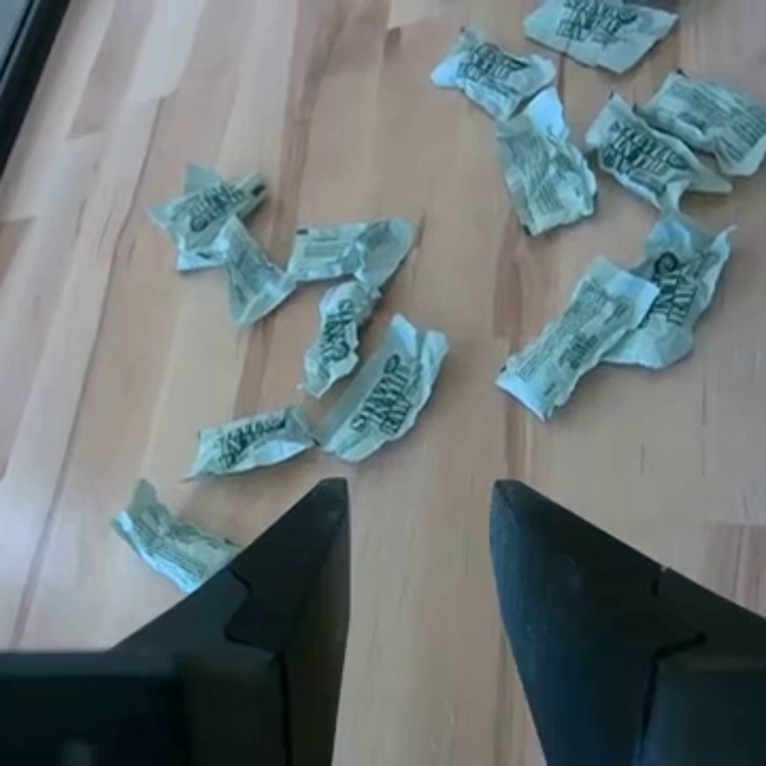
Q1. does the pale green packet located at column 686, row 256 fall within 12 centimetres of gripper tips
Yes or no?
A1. no

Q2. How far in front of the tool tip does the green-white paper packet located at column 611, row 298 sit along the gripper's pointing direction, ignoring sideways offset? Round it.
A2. Close to 13 centimetres.

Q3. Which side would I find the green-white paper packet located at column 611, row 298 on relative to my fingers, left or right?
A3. From what I can see, right.

